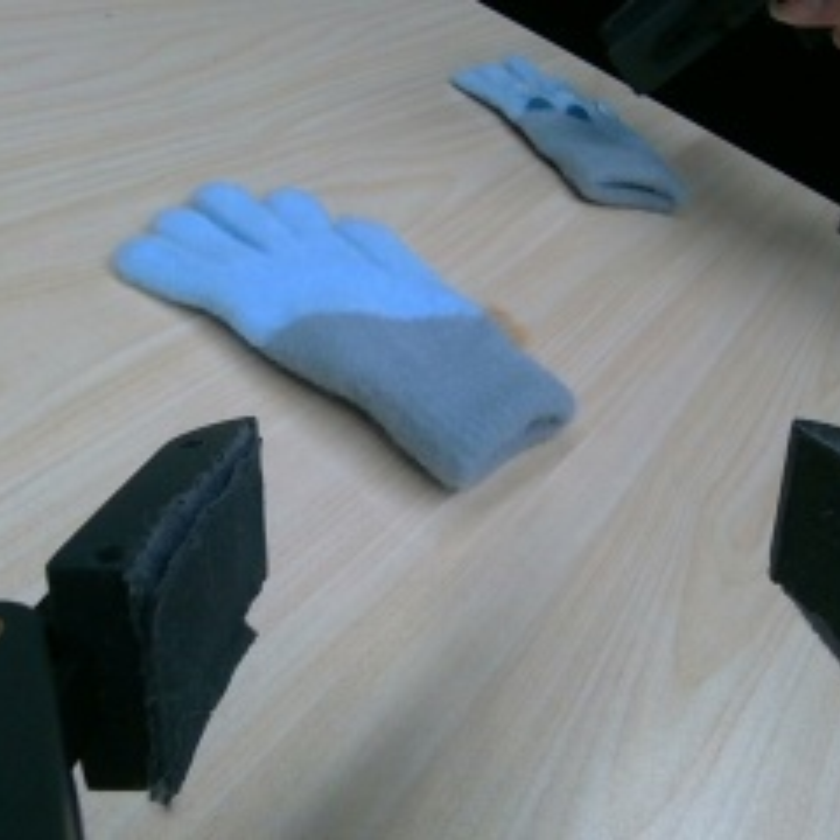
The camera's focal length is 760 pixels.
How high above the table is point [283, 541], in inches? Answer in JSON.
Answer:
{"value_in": 0.0}
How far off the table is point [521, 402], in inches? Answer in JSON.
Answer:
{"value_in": 0.7}
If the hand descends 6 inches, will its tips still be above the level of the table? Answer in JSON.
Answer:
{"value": false}
